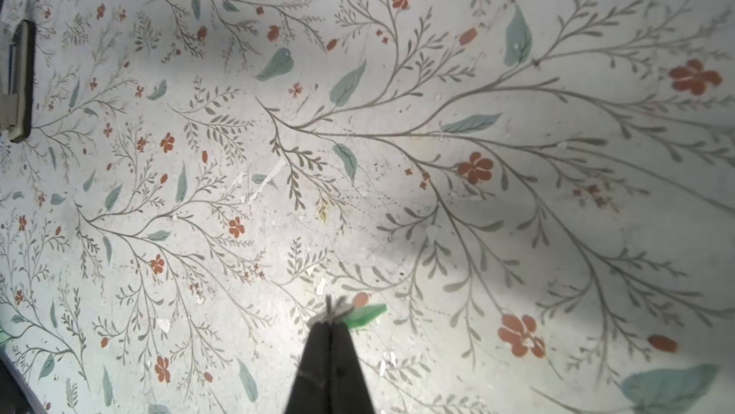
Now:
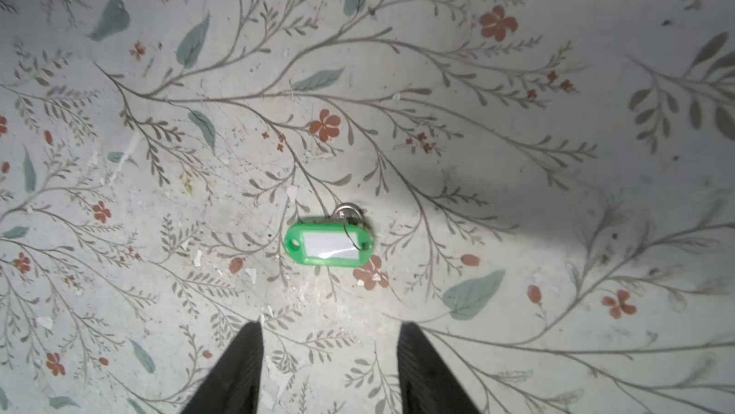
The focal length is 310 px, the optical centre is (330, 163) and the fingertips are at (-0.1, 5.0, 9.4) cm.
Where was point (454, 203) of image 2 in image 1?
[637, 269]
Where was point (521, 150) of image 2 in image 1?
out of view
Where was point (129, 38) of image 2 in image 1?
[290, 79]
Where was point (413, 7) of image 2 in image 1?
[585, 59]
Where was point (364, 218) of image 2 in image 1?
[515, 271]
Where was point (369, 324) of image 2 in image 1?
[515, 400]
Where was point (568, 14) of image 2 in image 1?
out of view
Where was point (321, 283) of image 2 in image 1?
[457, 337]
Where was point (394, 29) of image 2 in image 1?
[561, 79]
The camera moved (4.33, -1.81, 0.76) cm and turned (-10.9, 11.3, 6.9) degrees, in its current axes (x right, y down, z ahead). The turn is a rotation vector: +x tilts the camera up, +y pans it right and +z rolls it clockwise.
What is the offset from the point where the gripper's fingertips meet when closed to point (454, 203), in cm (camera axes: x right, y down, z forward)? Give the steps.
In image 1: (637, 269)
Lens distortion: small
With the camera's turn undone = (637, 269) rotated by (10.9, -11.3, -6.9) degrees = (533, 169)
Shift in x = 533 - 454 = 79 px
Pixels from centre = 533 - 330 = 203 px
Depth = (focal length · move right - pixels from centre · move ahead) / shift = (310 · 4.33 - 203 · 0.76) / 79 = (1342.3 - 154.28) / 79 = 1188.02 / 79 = 15.0 cm
Right of the camera ≈ 6.0 cm
Down from the camera ≈ 1.8 cm
Offset = (right, down, depth) - fingertips = (6.0, 1.8, 15.0) - (-0.1, 5.0, 9.4) = (6.1, -3.2, 5.6) cm
Between the fingers? no
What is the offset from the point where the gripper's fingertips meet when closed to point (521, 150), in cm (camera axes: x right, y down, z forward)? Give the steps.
In image 1: out of view, so can't triangulate
Depth by eye ≈ 14.0 cm
Right of the camera = (x - centre x) · depth / focal length = (521 - 330) · 14.0 / 310 = 8.6 cm
Down from the camera = (y - centre y) · depth / focal length = (150 - 163) · 14.0 / 310 = -0.6 cm
Offset = (right, down, depth) - fingertips = (8.6, -0.6, 14.0) - (-0.1, 5.0, 9.4) = (8.7, -5.6, 4.6) cm
Between the fingers? no
